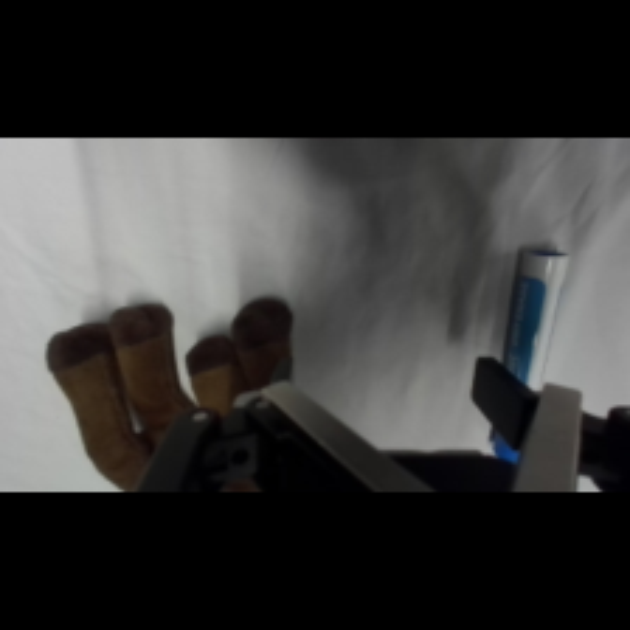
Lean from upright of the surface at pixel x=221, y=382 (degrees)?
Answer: 71°
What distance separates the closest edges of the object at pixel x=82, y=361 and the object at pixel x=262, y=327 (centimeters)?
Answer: 6.1 centimeters
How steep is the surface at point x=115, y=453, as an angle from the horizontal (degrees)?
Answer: 18°
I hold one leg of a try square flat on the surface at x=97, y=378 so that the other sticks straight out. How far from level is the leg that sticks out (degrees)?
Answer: 55°
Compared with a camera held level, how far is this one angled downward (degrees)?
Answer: 72°
